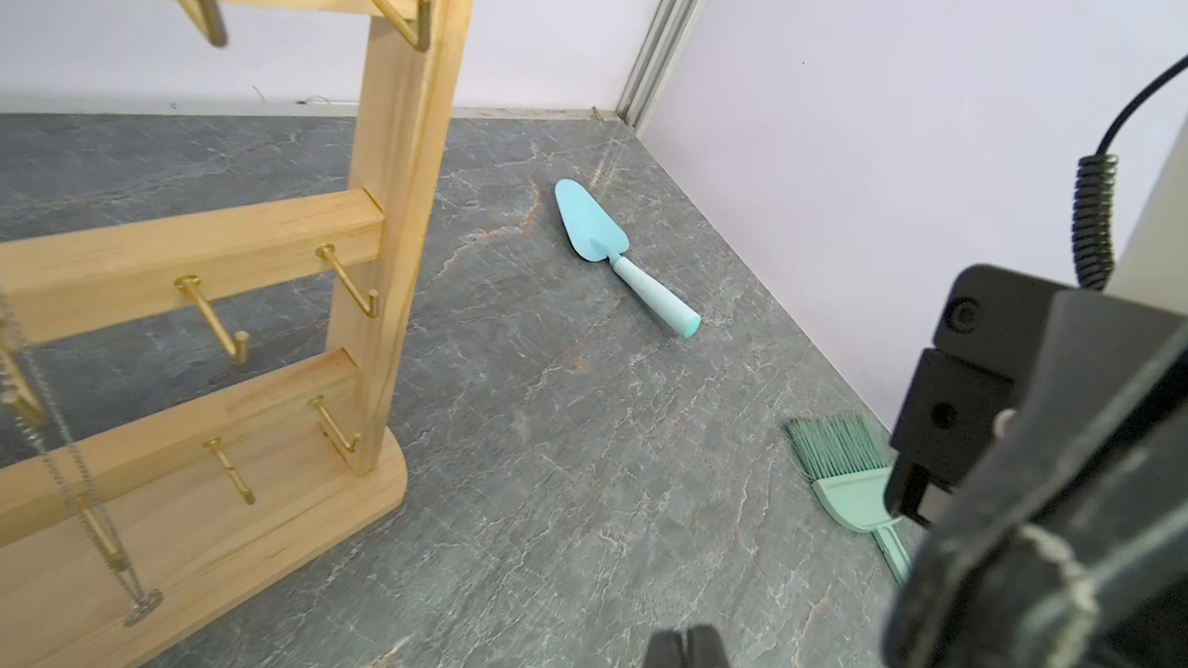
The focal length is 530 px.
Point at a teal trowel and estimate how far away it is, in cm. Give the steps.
Pixel: (599, 238)
Endpoints: (555, 192), (686, 337)
Size in pixels = sqrt((686 - 555)^2 + (337 - 192)^2) = 195 px
Real size: about 19.1 cm
Distance from the camera = focal length * real size / size in pixels = 530 * 19.1 / 195 = 51.9 cm
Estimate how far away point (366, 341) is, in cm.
24.2
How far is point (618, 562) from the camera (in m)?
0.36
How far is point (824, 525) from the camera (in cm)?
47.6
